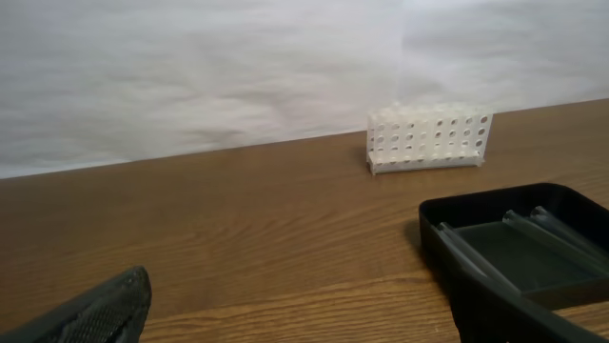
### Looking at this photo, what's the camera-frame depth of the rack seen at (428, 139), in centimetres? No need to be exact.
Close to 48 centimetres.

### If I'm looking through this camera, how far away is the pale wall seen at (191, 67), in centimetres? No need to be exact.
That's 55 centimetres.

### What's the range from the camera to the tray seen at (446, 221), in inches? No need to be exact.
Estimated at 14 inches.

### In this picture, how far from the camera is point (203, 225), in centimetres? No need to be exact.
About 42 centimetres.

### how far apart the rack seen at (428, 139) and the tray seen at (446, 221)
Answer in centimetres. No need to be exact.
About 16 centimetres apart.

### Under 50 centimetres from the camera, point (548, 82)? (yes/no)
no

